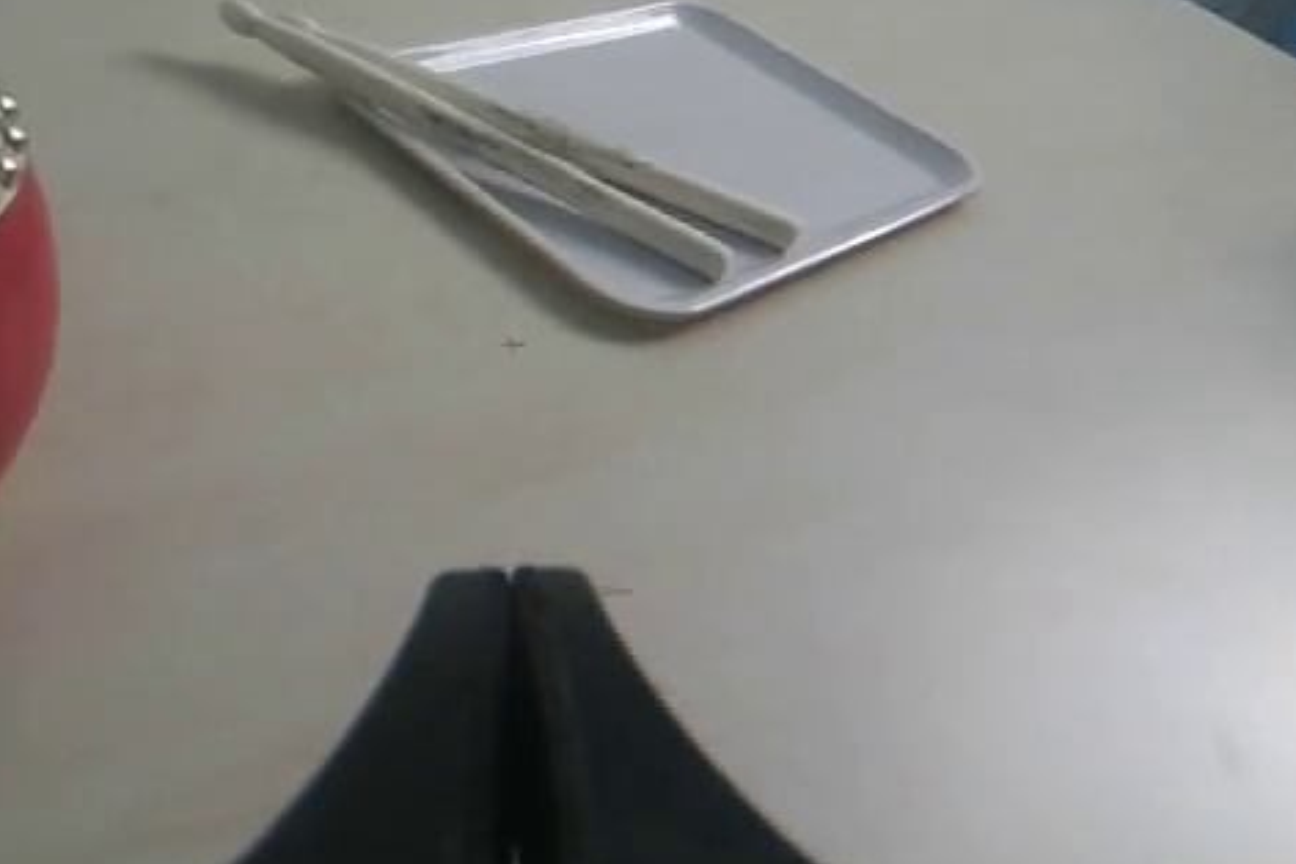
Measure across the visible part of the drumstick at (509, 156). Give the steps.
Physical size ≈ 22.8 cm
Opposite edges: (220, 8), (727, 268)
Apparent size = sqrt((727 - 220)^2 + (268 - 8)^2) = 570 px
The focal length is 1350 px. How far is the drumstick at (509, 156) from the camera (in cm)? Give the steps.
Depth = focal length * physical size / apparent size = 1350 * 22.8 / 570 = 54.0 cm
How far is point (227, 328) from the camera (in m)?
0.42
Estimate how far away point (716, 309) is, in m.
0.49
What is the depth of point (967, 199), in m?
0.62
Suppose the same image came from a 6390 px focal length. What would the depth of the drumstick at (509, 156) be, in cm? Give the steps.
Depth = focal length * physical size / apparent size = 6390 * 22.8 / 570 = 255.6 cm
